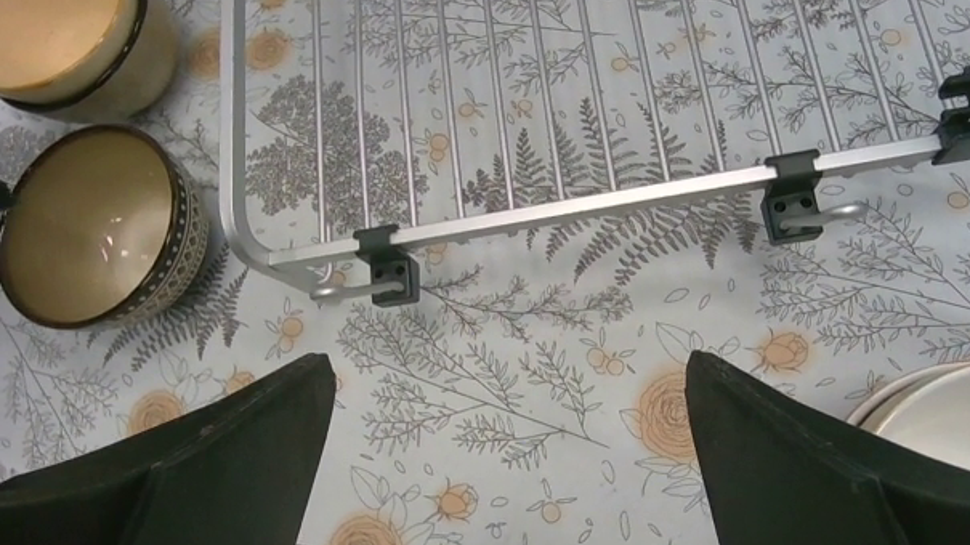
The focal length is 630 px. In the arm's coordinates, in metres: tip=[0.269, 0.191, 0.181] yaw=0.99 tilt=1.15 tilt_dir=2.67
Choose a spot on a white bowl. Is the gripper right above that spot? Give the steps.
White bowl: pixel (964, 420)
Where the gripper would land: (591, 414)
Offset right in the image ≈ 0.153 m
Offset up in the image ≈ -0.006 m
Image right, in the arm's axes = (cos(yaw), sin(yaw)) = (cos(0.99), sin(0.99)) = (0.549, 0.836)
Image up, in the arm's axes = (-sin(yaw), cos(yaw)) = (-0.836, 0.549)
Move = offset right × image right + offset up × image up = 0.153 × (0.549, 0.836) + (-0.006) × (-0.836, 0.549) = (0.089, 0.125) m
New position = tip + move = (0.269, 0.191) + (0.089, 0.125) = (0.358, 0.316) m
Distance to move = √(0.089² + 0.125²) = 0.153 m
Lined up (within 0.02 m)? 0.153 ≥ 0.02, so no
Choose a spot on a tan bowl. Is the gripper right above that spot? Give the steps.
Tan bowl: pixel (108, 225)
Where the gripper would land: (591, 414)
Offset right in the image ≈ -0.283 m
Offset up in the image ≈ 0.112 m
Image right, in the arm's axes = (cos(yaw), sin(yaw)) = (cos(0.99), sin(0.99)) = (0.549, 0.836)
Image up, in the arm's axes = (-sin(yaw), cos(yaw)) = (-0.836, 0.549)
Move = offset right × image right + offset up × image up = -0.283 × (0.549, 0.836) + 0.112 × (-0.836, 0.549) = (-0.249, -0.175) m
New position = tip + move = (0.269, 0.191) + (-0.249, -0.175) = (0.020, 0.016) m
Distance to move = √((-0.249)² + (-0.175)²) = 0.304 m
Lined up (within 0.02 m)? 0.304 ≥ 0.02, so no
